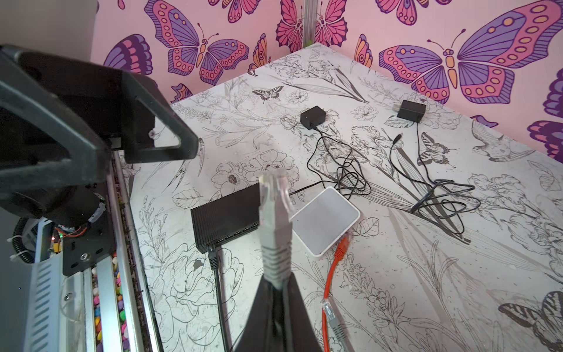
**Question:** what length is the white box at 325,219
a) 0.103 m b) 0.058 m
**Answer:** a

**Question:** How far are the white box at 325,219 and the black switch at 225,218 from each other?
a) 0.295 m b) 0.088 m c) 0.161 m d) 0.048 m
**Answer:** c

